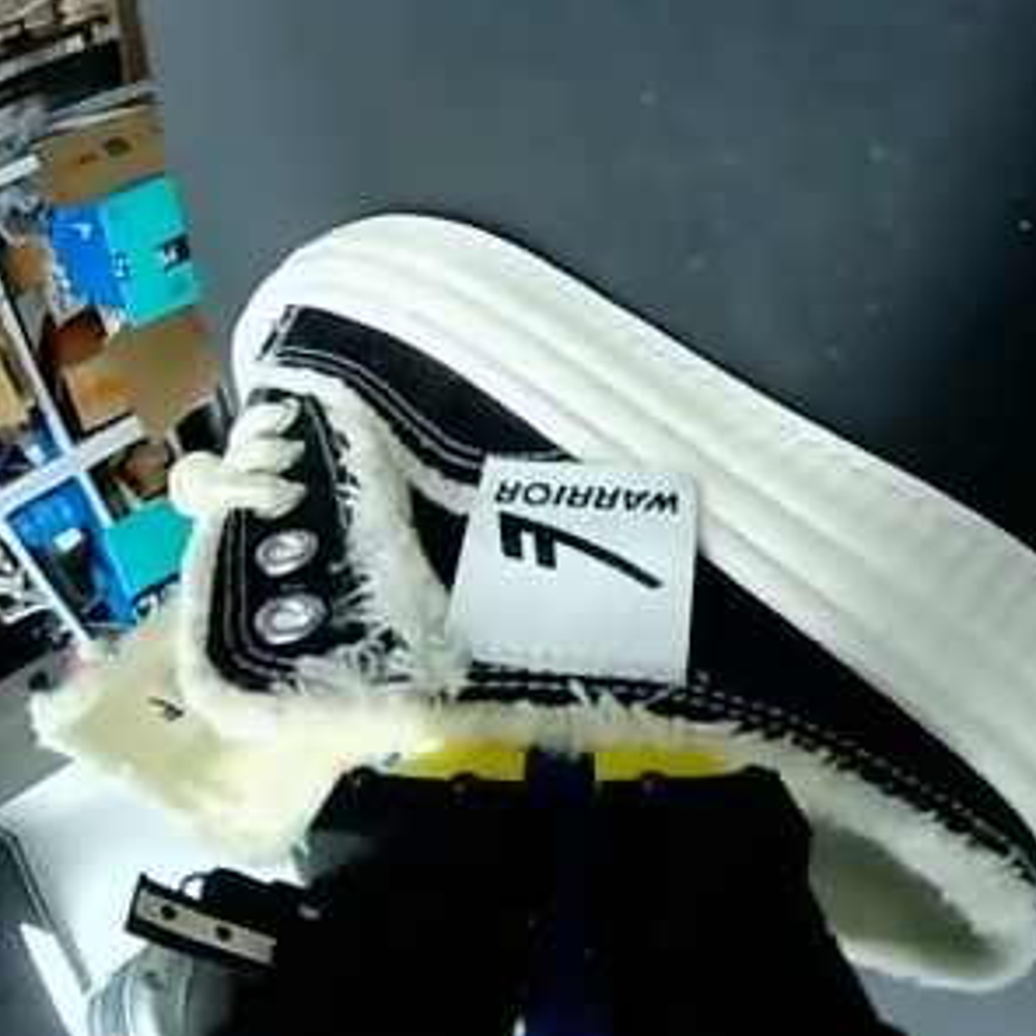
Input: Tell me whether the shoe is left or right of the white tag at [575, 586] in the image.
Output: Right.
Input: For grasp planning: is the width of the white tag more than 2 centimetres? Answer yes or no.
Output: Yes.
